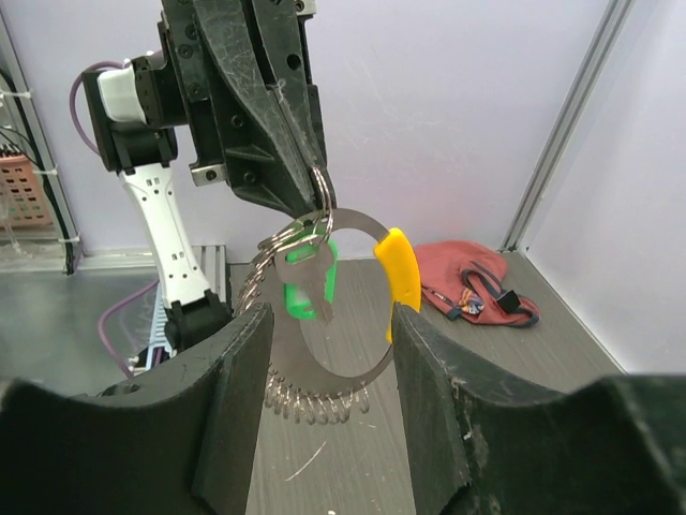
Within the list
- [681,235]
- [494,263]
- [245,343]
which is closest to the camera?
[245,343]

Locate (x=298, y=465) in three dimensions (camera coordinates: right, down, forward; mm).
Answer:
(-53, 280, 578)

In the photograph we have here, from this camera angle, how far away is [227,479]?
8.9cm

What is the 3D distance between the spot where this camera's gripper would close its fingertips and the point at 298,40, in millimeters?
137

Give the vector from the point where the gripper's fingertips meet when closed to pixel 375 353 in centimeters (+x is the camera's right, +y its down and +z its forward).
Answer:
(7.0, 14.3, 59.4)

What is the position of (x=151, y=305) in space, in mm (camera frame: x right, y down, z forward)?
(-342, 79, 773)

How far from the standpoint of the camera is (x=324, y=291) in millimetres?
196

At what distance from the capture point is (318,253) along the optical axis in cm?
18.2

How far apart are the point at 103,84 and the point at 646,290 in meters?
0.896

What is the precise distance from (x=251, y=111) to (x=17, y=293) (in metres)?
0.796

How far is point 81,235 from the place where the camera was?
32.56 inches

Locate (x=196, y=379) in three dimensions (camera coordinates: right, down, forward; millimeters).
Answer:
(-26, 22, 79)

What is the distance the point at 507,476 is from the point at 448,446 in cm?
1.8

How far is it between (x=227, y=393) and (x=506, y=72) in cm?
89.2

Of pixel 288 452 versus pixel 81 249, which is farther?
pixel 81 249

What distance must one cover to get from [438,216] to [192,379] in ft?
3.167

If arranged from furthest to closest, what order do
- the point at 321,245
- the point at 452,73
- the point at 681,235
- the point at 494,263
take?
the point at 494,263
the point at 452,73
the point at 681,235
the point at 321,245

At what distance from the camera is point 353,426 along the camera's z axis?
0.632m

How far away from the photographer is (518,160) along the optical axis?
0.943 m

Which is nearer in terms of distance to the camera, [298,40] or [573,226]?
[298,40]

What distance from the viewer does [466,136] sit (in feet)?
2.884

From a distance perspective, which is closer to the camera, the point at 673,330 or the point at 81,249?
the point at 673,330

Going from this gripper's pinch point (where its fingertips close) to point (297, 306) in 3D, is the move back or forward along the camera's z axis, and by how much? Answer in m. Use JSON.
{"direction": "forward", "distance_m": 0.048}

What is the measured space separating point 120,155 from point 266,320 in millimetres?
490

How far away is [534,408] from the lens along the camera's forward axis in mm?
43

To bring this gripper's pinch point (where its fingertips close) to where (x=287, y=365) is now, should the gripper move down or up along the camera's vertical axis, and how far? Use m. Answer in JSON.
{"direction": "down", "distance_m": 0.036}

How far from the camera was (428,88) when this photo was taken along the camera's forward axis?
0.799 metres
